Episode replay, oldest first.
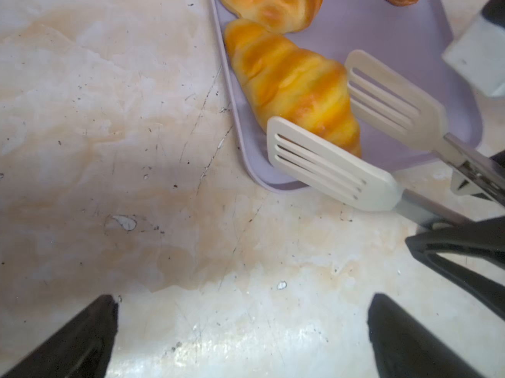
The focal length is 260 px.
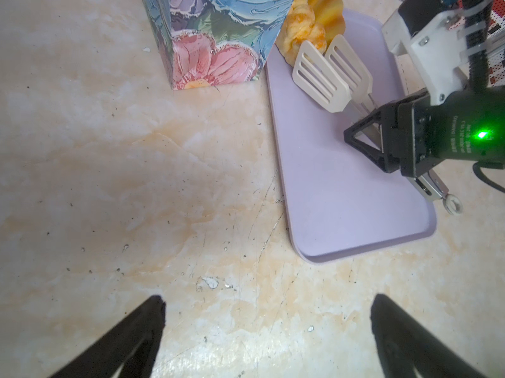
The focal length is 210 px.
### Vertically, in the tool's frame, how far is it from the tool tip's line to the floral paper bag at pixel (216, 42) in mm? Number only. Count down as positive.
-111

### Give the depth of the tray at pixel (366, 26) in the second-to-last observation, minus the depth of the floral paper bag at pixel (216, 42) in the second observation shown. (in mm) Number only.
71

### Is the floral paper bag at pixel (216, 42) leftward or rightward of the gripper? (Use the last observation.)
left

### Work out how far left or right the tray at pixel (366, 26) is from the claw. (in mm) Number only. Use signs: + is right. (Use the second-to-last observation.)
+135

